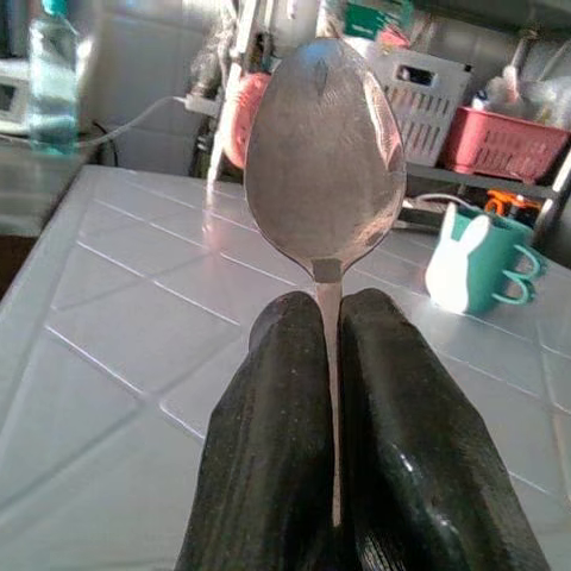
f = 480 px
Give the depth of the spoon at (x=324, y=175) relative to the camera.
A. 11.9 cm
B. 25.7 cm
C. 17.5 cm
A.
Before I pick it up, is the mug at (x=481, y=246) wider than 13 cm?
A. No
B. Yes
A.
